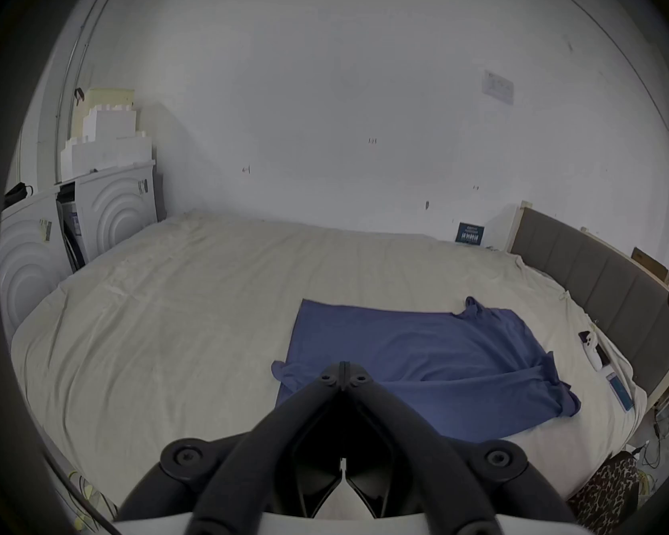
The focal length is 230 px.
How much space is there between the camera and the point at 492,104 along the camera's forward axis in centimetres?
80.7

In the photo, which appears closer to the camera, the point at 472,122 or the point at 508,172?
the point at 472,122

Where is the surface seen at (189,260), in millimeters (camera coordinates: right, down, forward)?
(-477, -21, 650)

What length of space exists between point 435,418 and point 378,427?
1.089ft

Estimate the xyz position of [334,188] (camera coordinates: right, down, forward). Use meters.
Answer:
(0.000, -0.402, 1.106)

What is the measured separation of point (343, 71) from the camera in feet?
2.726

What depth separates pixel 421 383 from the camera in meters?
0.352

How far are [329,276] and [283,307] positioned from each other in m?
0.192

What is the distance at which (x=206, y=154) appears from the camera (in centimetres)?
104.5

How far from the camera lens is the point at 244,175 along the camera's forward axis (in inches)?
43.13

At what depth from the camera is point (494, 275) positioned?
769mm

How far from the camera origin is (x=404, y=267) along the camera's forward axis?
2.524 feet

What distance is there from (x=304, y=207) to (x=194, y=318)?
853 mm

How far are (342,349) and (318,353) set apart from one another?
0.048m

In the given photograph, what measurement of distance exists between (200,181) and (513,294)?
1.619 m

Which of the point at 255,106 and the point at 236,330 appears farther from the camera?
the point at 255,106

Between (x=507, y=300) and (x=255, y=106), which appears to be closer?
(x=507, y=300)

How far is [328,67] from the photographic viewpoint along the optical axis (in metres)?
0.825

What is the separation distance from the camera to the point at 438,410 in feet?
1.001

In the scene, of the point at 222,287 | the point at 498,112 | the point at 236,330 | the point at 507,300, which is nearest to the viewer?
the point at 236,330

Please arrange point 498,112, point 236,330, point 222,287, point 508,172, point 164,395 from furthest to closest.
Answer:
point 508,172 > point 498,112 > point 222,287 > point 236,330 > point 164,395

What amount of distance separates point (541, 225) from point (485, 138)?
54.6 centimetres

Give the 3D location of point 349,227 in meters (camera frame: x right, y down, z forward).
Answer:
(0.080, -0.213, 1.190)
